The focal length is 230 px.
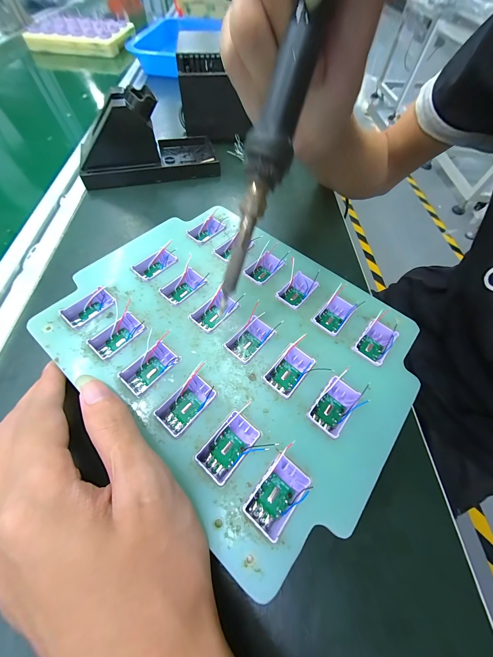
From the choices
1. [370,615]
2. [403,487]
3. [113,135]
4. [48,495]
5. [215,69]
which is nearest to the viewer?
[48,495]

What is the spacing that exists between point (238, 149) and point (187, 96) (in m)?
0.08

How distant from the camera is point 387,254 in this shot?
1.62 meters

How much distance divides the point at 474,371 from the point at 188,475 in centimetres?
34.4

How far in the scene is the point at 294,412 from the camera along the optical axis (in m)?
0.13

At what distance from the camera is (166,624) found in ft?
0.26

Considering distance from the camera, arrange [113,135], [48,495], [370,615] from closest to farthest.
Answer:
1. [48,495]
2. [370,615]
3. [113,135]

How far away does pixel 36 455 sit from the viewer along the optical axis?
0.10 meters

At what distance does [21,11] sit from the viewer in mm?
575

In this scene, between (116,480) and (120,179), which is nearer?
(116,480)

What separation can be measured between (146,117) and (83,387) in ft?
0.95

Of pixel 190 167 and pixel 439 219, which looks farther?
pixel 439 219

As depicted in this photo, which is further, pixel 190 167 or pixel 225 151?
pixel 225 151

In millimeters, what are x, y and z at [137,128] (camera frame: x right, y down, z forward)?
(-119, -218, 254)

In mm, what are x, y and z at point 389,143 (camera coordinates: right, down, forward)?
(178, -230, 289)

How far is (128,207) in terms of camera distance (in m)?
0.27

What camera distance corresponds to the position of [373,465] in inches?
4.74

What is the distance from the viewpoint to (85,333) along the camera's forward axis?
0.486 ft

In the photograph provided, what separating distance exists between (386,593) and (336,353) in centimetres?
12.4

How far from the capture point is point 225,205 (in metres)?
0.28

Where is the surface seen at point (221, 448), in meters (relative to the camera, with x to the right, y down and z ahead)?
(-0.014, 0.066, 0.127)

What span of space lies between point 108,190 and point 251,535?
1.136 ft

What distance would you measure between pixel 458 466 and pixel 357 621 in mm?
282
